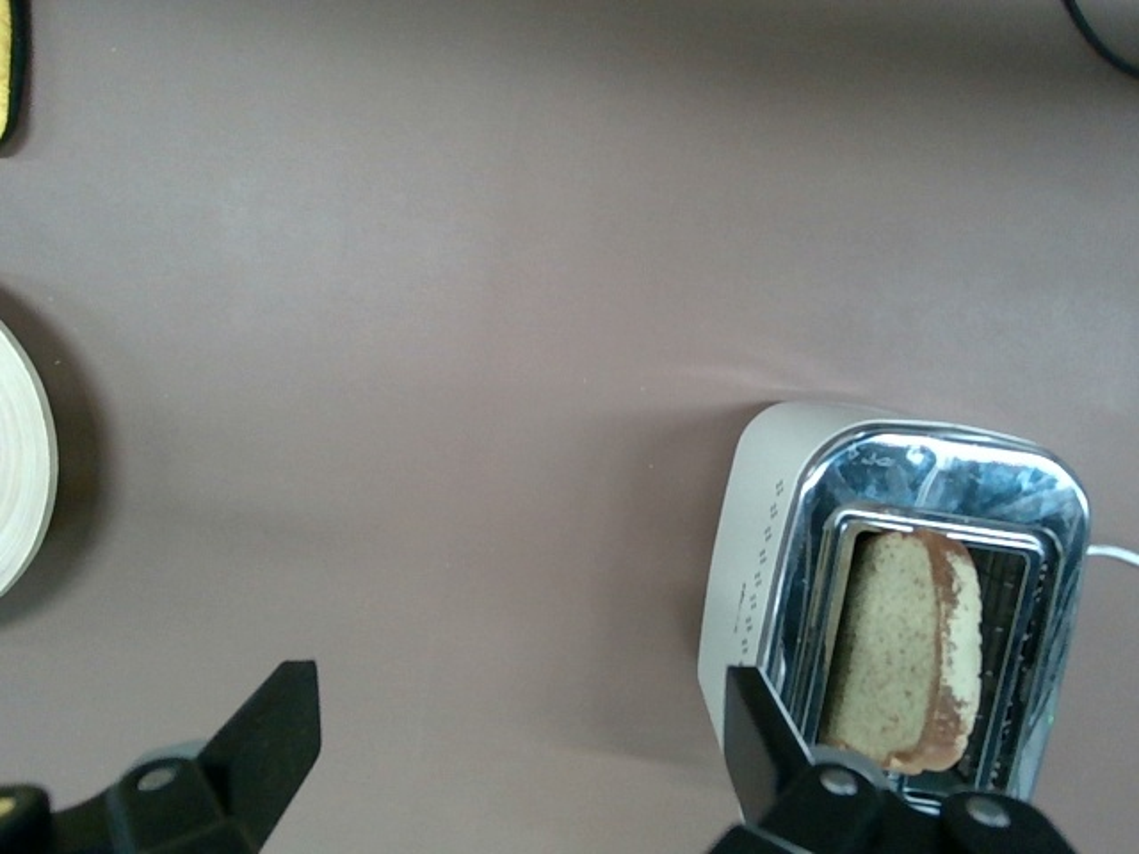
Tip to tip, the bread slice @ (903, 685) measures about 4.4 inches.
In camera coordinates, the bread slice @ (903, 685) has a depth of 12.5 inches.
